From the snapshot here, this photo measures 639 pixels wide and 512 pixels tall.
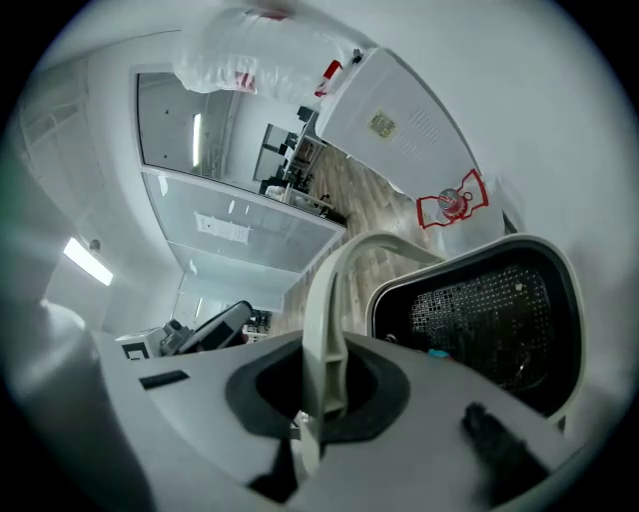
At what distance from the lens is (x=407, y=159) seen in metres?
0.381

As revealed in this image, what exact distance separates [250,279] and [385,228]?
8.808ft

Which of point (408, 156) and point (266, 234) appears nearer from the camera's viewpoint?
point (408, 156)

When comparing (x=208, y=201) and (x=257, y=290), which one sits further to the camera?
(x=257, y=290)

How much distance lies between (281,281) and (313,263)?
97.2cm

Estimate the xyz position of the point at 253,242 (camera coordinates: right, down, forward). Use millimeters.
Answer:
(-927, -181, 1886)

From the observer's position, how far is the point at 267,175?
4.628 metres

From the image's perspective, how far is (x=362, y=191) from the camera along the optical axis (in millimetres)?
1613

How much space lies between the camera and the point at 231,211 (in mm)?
1433

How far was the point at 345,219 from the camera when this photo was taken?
1.814 m

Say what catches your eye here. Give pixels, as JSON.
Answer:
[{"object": "pale hoop handle", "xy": [328, 291]}, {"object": "container", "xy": [488, 321]}]

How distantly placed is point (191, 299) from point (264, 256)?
5.680 m

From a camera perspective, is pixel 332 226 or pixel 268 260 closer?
pixel 332 226

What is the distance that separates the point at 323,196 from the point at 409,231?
75.61 inches

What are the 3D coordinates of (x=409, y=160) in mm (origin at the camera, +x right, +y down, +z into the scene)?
(268, -296, 383)

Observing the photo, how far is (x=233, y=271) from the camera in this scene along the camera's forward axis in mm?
2565

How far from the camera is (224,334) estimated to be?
15.1cm

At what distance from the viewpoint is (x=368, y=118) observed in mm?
293
